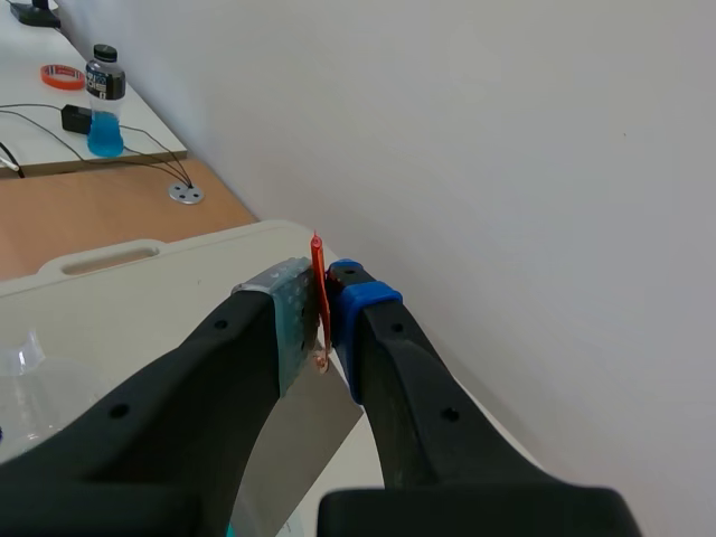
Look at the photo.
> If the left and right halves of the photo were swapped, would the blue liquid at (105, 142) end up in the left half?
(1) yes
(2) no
(2)
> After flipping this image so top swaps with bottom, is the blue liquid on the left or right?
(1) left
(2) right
(1)
